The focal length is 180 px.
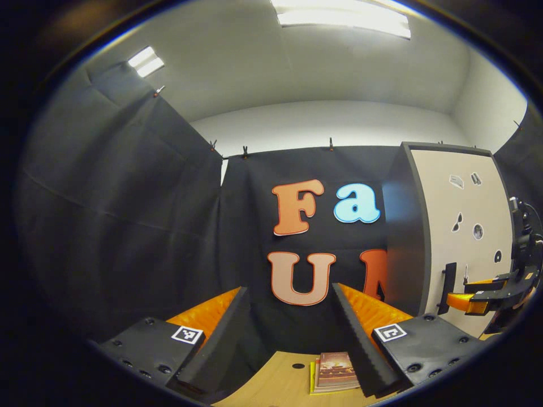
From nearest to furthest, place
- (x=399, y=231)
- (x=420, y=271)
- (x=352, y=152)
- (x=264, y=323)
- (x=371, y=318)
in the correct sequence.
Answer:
(x=371, y=318) → (x=420, y=271) → (x=399, y=231) → (x=264, y=323) → (x=352, y=152)

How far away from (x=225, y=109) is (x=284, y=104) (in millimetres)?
915

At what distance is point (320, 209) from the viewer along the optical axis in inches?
33.44

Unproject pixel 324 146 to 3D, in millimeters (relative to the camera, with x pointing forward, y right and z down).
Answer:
(1023, 322, -399)

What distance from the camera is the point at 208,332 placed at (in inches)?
2.84

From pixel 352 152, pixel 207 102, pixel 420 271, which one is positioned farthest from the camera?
pixel 207 102

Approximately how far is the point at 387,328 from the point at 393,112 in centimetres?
257.4

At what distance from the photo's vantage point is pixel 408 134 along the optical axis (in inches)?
57.33

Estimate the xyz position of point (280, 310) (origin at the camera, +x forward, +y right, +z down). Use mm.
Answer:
(739, 32, 594)

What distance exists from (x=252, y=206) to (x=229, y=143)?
150.1cm

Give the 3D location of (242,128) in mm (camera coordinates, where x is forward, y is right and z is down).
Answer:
(2193, -406, -1135)

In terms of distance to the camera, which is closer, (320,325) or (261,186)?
(320,325)

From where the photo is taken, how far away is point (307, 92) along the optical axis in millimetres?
1961

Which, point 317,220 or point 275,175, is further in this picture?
point 275,175

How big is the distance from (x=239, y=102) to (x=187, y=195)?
217.9 centimetres

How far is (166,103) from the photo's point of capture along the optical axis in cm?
58.0

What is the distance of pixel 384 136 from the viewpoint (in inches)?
60.72

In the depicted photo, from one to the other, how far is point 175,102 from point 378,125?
2.807 m

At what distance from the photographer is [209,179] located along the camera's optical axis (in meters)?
0.990

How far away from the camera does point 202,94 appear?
196.3cm

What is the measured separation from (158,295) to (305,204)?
804 mm

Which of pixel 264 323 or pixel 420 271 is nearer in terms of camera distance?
pixel 420 271

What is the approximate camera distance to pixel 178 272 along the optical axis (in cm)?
61.7
